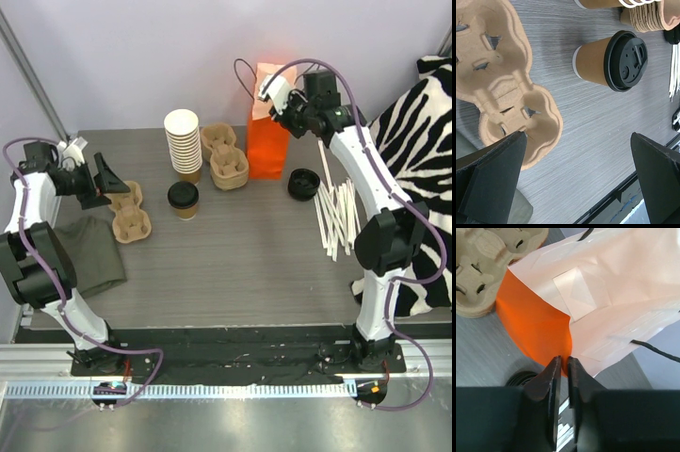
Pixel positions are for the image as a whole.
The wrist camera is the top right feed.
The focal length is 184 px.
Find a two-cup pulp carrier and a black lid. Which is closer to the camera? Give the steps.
Two-cup pulp carrier: at (492, 70), depth ≈ 21.6 cm
Black lid: at (624, 60), depth ≈ 25.4 cm
Comparison: 21.6 < 25.4
Closer: two-cup pulp carrier
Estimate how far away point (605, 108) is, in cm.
41.2
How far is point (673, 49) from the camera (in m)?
0.59
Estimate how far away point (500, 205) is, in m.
0.10
